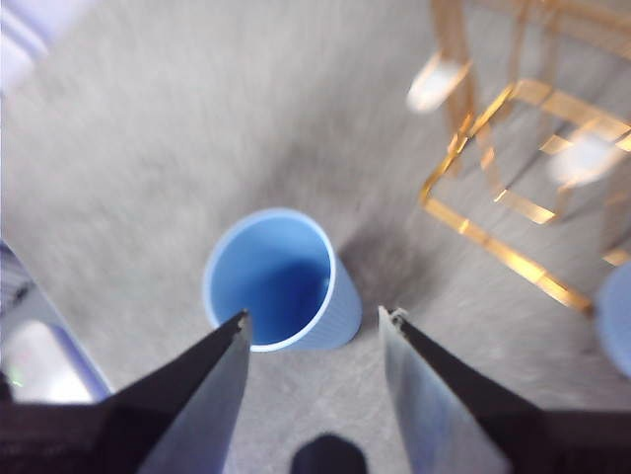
1. How far must I push the gripper forward so the fingertips line up with the upright cup at 278,279? No need to be exact. Spell it out. It may not be in the frame, in which case answer "missing".
seventeen centimetres
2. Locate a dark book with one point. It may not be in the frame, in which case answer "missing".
missing
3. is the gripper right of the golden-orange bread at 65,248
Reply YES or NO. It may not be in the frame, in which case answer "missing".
missing
